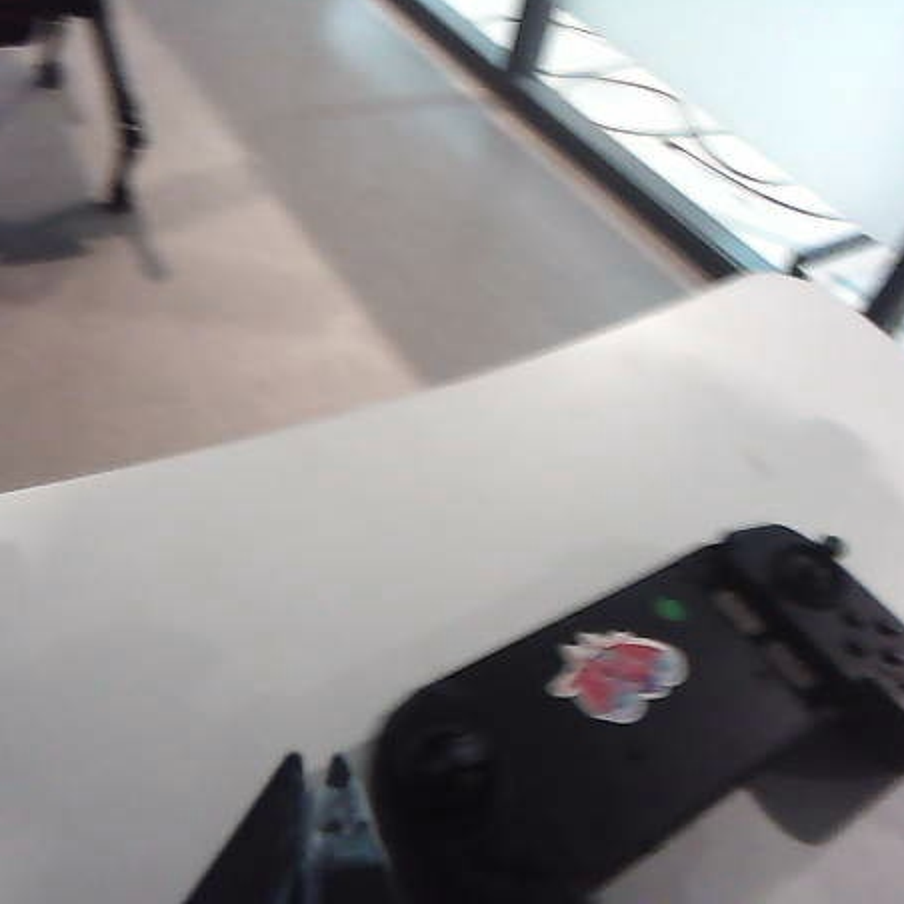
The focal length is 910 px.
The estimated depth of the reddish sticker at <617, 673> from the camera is 33.1 cm.
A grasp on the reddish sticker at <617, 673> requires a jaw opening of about 4.0 cm.
